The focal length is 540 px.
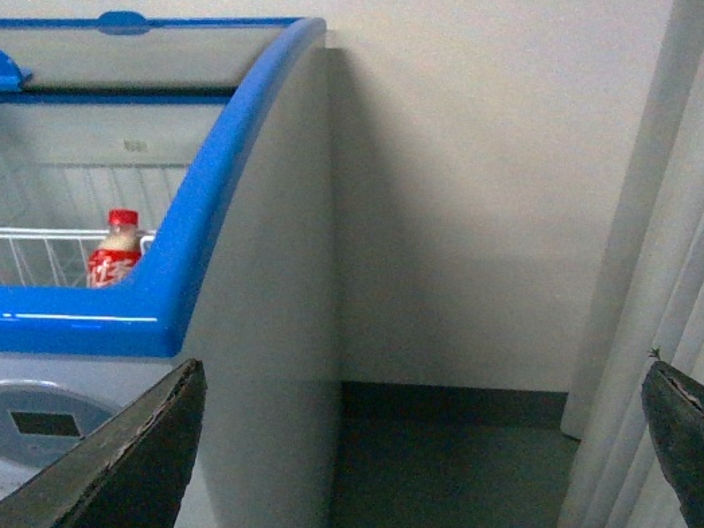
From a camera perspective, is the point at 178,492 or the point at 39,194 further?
the point at 39,194

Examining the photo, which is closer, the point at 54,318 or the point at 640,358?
the point at 54,318

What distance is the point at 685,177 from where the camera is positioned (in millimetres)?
560

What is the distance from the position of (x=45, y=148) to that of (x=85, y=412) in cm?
61.8

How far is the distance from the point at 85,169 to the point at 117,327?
0.626m

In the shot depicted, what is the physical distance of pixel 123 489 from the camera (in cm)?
7.5

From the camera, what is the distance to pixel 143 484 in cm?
7.9

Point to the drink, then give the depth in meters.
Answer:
(112,248), 0.589 meters

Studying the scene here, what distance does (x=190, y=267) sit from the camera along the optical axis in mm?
294

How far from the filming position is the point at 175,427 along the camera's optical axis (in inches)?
3.46

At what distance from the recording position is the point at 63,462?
0.073m

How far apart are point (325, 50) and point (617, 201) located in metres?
0.505

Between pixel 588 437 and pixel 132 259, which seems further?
pixel 588 437

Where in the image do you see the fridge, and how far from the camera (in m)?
(201, 240), 0.309 m

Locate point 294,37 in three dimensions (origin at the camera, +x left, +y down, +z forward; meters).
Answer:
(0.064, -0.252, 0.595)

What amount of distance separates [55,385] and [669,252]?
0.604 meters

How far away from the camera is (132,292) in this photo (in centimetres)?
28.2

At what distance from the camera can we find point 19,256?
651mm

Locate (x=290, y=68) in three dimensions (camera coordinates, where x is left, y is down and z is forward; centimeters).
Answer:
(6.1, -19.6, 53.6)
